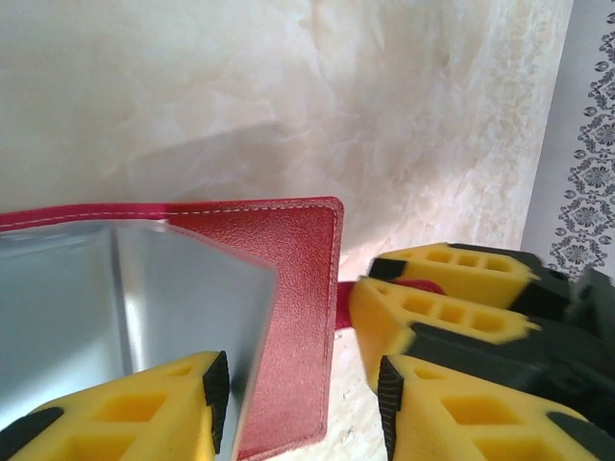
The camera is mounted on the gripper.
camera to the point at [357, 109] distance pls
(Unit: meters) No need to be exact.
0.19 m
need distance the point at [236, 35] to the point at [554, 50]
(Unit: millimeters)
512 mm
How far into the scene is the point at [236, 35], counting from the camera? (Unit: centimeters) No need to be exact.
13 cm
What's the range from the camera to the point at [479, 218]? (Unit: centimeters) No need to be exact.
38 cm
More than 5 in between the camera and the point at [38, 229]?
no
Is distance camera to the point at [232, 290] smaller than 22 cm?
yes
